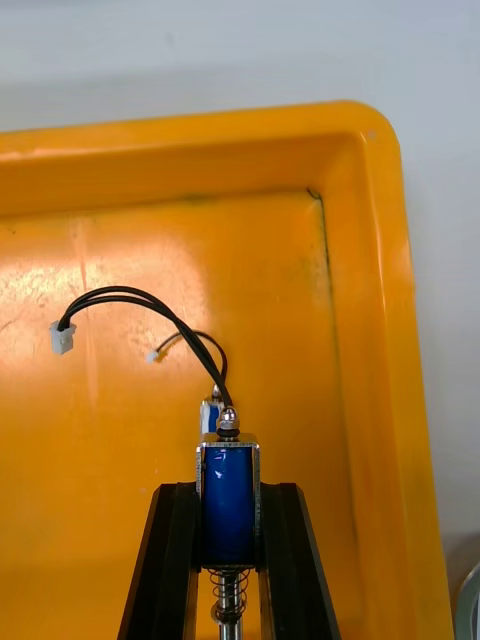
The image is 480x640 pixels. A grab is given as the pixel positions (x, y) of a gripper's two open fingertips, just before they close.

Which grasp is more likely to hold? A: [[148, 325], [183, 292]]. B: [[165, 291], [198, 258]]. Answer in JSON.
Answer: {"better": "A", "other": "finger_hits_object"}

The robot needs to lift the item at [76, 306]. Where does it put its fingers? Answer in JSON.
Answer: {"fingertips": [[40, 300], [199, 322]]}

